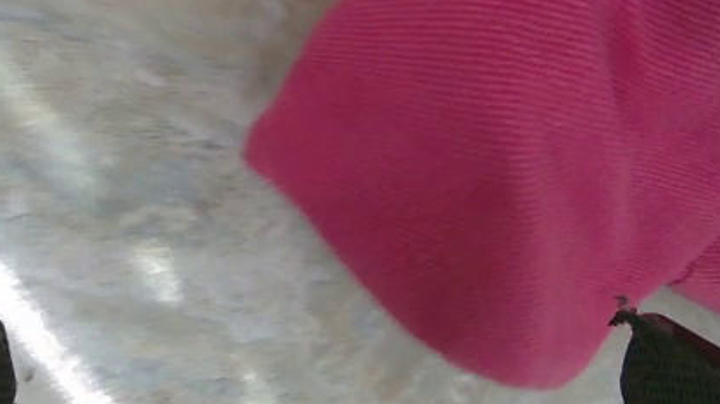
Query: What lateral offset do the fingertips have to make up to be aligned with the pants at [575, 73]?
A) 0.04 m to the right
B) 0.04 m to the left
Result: A
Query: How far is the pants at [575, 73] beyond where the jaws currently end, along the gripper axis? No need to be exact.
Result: 0.03 m
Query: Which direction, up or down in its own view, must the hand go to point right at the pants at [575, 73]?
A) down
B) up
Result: B
